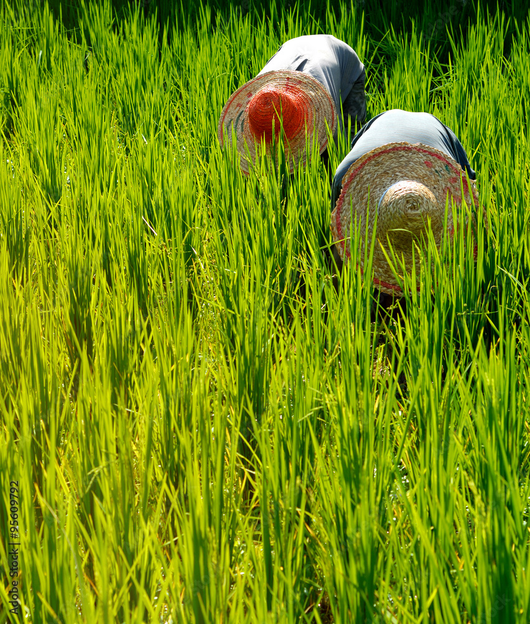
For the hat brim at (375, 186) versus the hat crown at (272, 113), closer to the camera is the hat brim.
